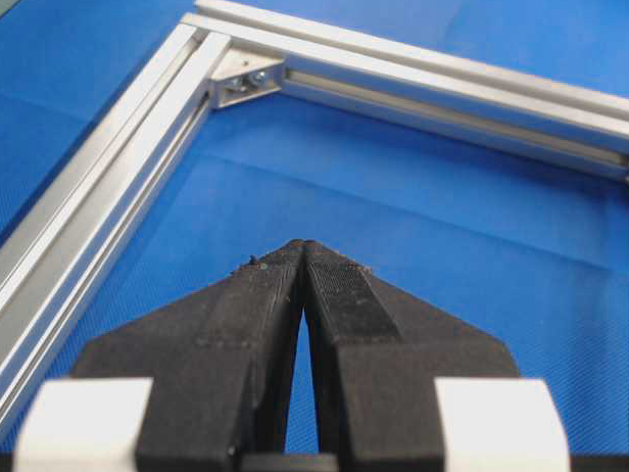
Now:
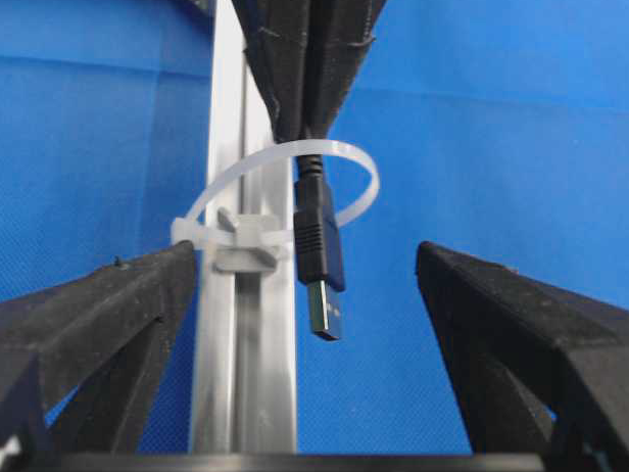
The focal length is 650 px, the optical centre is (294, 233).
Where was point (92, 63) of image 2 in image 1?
[568, 256]
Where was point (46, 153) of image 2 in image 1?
[536, 336]
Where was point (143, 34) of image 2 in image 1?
[611, 236]
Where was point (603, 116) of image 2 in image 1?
out of view
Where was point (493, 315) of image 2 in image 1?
on the gripper
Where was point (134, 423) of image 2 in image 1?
on the gripper
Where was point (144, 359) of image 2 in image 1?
on the gripper
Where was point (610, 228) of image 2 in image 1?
out of view
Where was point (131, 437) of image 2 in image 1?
on the gripper
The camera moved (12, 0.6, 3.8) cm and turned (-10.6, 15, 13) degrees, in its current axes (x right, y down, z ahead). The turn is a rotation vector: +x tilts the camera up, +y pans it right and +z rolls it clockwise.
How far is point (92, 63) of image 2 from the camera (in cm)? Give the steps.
Same point in image 1: (568, 256)
Lens distortion: small
Corrected for the turn = (568, 256) rotated by (10.6, -15, -13) degrees = (373, 97)
Disparity in x = 373 - 92 = 281 px
Pixels from centre = 373 - 294 = 79 px
Depth = (focal length · move right - pixels from centre · move ahead) / disparity = (650 · 12 - 79 · 3.8) / 281 = (7800 - 300.2) / 281 = 7499.8 / 281 = 26.7 cm
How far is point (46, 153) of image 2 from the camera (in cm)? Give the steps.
Same point in image 1: (536, 336)
Lens distortion: small
Corrected for the turn = (536, 336) rotated by (10.6, -15, -13) degrees = (358, 178)
Disparity in x = 358 - 46 = 312 px
Pixels from centre = 358 - 294 = 64 px
Depth = (focal length · move right - pixels from centre · move ahead) / disparity = (650 · 12 - 64 · 3.8) / 312 = (7800 - 243.2) / 312 = 7556.8 / 312 = 24.2 cm
